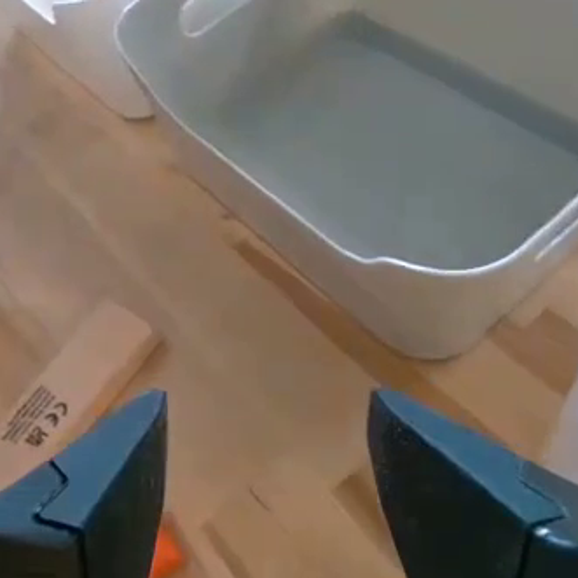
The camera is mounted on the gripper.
If you cut the photo in half but wanted to keep the pale bar at (44, 419), which half would you throw away, right or left? right
To set a cup down as far from the pale bar at (44, 419) as possible, which side of the image should it go on, left or right? right
